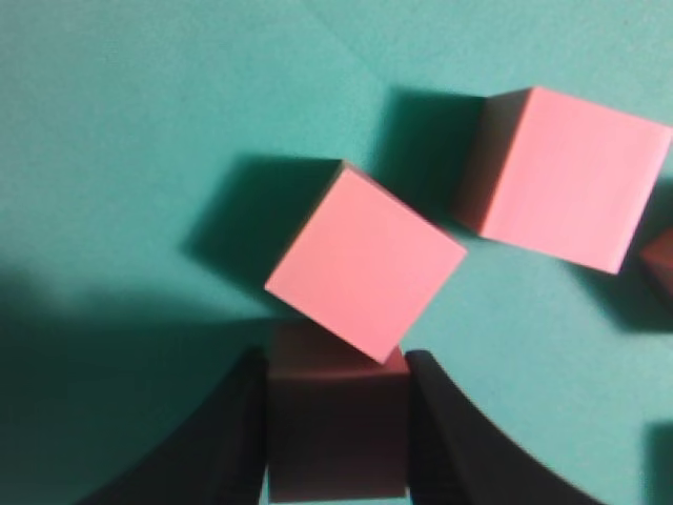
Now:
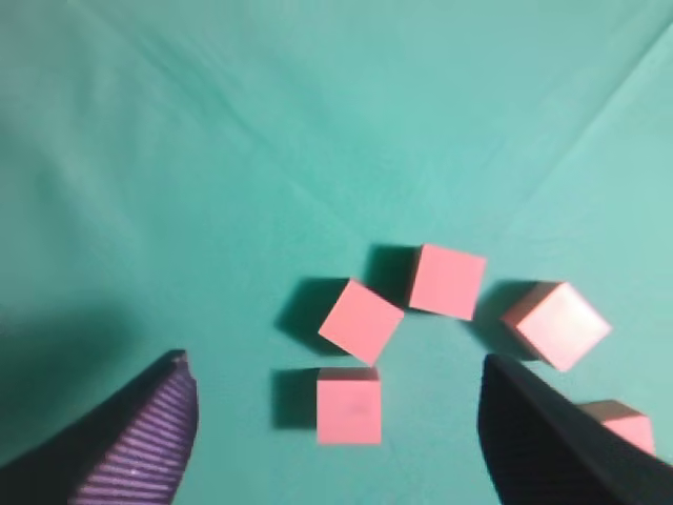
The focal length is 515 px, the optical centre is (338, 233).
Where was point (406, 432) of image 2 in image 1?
hidden
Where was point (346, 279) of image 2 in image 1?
[334, 163]
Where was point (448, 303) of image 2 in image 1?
[570, 233]
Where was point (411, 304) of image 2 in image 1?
[486, 233]
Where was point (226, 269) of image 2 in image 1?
[77, 128]
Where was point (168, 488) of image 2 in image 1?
on the gripper
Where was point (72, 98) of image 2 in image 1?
out of view
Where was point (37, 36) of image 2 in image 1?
out of view
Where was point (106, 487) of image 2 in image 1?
on the gripper
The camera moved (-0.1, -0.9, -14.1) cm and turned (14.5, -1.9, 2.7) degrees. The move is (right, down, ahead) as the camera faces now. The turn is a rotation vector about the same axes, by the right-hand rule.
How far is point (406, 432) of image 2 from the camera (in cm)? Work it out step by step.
Same point in image 1: hidden, so can't triangulate
Estimated depth ≈ 26.9 cm
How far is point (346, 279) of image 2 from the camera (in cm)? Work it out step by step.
Same point in image 1: (334, 163)
Lens distortion: small
Without the rotation = (334, 163) rotated by (-14.5, 1.9, -2.7) degrees = (351, 294)
Parallax in y = 294 - 279 = 15 px
Pixels from centre = 294 - 233 = 61 px
Depth = (focal length × move down - pixels from centre × move ahead) / parallax = (515 × (-0.9) - 61 × (-14.1)) / 15 = (-463.5 - (-860.1)) / 15 = 396.6 / 15 = 26.4 cm
